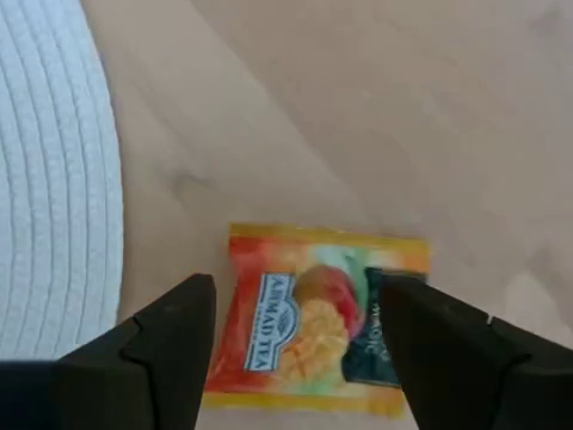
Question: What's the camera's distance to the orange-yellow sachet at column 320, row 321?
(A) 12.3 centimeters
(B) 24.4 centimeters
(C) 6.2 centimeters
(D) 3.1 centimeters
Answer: (A)

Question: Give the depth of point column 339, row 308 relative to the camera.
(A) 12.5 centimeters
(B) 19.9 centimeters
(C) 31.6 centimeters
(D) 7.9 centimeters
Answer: (A)

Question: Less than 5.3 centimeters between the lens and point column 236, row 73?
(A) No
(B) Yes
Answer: (A)

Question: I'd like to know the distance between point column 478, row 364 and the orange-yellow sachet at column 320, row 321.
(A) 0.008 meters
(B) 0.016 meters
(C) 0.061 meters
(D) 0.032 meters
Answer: (C)

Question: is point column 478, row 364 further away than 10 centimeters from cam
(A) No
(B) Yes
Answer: (A)

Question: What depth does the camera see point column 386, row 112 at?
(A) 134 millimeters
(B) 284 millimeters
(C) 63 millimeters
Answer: (A)

